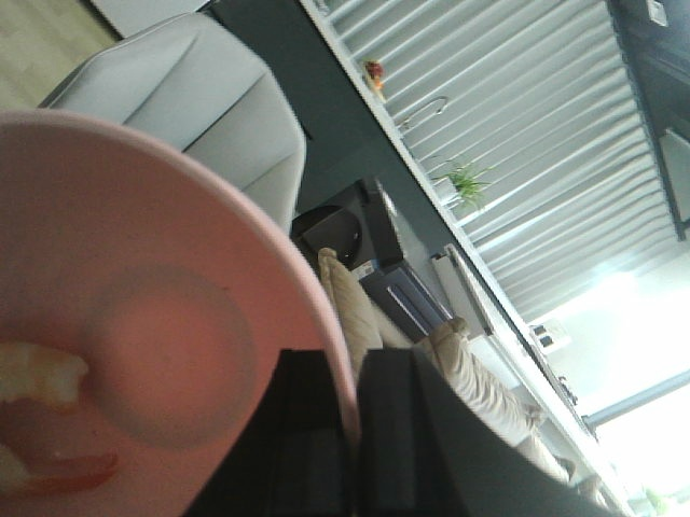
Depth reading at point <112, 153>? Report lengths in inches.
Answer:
5.0 in.
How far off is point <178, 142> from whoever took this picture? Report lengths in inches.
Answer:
41.8 in.
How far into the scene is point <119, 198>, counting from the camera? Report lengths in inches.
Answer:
5.7 in.
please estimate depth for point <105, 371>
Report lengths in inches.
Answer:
6.8 in.
